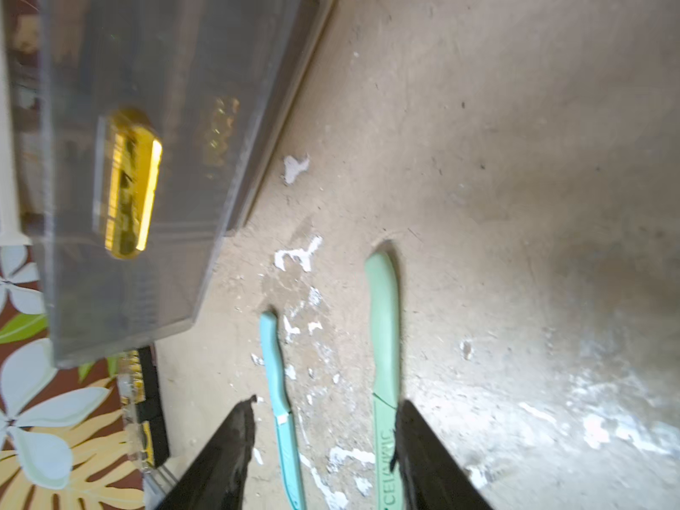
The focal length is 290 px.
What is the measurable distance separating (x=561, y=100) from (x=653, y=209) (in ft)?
0.166

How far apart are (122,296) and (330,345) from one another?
14.0cm

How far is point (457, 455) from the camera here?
0.531 ft

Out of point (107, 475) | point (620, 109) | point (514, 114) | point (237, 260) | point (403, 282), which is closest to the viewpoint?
point (620, 109)

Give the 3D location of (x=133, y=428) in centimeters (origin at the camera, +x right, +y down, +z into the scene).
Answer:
(-37.0, 28.9, 48.4)

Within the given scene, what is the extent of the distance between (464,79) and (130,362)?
0.617 m

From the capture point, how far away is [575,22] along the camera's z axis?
0.393ft

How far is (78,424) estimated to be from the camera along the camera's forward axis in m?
0.534

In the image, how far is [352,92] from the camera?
187mm

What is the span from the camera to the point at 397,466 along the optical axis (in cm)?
18.4

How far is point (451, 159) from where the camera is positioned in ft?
0.500

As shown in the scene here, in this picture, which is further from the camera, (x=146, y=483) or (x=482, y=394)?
(x=146, y=483)

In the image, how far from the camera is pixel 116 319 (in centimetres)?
12.3

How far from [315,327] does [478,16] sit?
19.9 cm

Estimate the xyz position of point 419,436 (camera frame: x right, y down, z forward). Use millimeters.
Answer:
(21, 45, 78)

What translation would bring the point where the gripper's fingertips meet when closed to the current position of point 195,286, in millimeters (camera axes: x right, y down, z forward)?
(-73, -34, 55)

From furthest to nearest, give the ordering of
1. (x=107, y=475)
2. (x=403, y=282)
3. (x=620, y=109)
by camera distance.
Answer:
1. (x=107, y=475)
2. (x=403, y=282)
3. (x=620, y=109)

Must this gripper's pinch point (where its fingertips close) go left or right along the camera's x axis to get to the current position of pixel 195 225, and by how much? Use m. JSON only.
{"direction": "left", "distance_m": 0.060}

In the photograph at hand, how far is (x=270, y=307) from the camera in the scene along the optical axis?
10.29 inches

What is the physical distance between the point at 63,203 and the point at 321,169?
0.152m

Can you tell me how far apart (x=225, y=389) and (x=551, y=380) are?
317 mm

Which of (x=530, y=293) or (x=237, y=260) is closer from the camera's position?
(x=530, y=293)

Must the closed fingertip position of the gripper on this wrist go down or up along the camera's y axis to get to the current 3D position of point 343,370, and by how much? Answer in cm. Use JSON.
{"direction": "down", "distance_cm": 2.8}

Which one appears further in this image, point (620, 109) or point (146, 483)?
point (146, 483)

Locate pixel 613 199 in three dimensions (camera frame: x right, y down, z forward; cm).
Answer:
(10.4, -2.0, 11.7)

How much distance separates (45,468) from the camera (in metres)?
0.492

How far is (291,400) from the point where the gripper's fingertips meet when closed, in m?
0.176
